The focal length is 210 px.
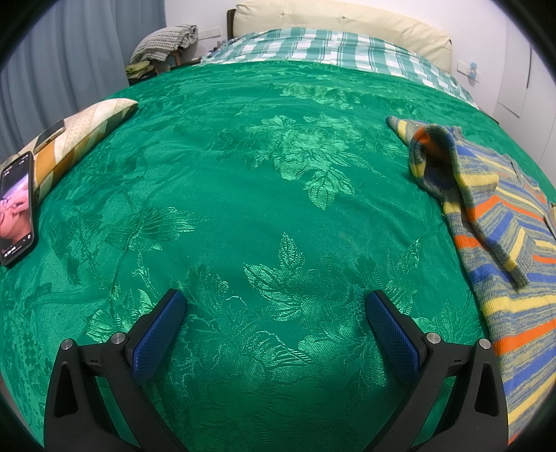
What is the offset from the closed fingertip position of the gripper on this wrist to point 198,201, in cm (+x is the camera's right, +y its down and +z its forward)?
(-4.9, -5.4, 0.1)

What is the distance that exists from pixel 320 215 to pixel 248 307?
0.065 meters

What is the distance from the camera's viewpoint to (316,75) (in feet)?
1.383

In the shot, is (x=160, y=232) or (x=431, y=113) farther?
(x=431, y=113)

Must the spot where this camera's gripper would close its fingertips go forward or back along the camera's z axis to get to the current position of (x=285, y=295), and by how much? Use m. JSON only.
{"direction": "back", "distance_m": 0.037}

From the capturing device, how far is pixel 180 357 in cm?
7.6

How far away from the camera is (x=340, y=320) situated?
86 millimetres

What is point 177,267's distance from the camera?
0.101 metres

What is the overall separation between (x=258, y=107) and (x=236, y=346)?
0.254 meters

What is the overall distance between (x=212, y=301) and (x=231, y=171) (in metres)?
0.096

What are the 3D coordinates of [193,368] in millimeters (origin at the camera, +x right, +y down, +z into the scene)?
(-36, 59, 74)

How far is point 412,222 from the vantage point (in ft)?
0.391

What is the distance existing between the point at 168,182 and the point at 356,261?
14.1 centimetres

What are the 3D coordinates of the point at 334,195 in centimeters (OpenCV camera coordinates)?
(3.8, -2.3, 13.3)

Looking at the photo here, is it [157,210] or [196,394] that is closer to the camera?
[196,394]

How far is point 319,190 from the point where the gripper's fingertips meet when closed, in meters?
0.068

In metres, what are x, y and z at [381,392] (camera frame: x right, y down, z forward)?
(0.046, 0.069, 0.064)

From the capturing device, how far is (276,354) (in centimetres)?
7.9

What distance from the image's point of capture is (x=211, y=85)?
0.338 metres

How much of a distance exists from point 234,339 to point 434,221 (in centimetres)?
14.5

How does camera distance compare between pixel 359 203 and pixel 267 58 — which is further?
pixel 267 58

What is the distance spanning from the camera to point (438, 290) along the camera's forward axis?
0.089 meters

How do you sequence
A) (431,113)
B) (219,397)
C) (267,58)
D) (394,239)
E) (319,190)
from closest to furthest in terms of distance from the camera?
1. (219,397)
2. (394,239)
3. (319,190)
4. (431,113)
5. (267,58)

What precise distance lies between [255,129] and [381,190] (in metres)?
0.133

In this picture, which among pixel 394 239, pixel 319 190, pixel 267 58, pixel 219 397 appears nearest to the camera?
pixel 219 397

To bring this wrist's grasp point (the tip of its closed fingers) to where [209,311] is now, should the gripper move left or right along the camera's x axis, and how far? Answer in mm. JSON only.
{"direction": "left", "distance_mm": 30}

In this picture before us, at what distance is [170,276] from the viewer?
3.87 inches
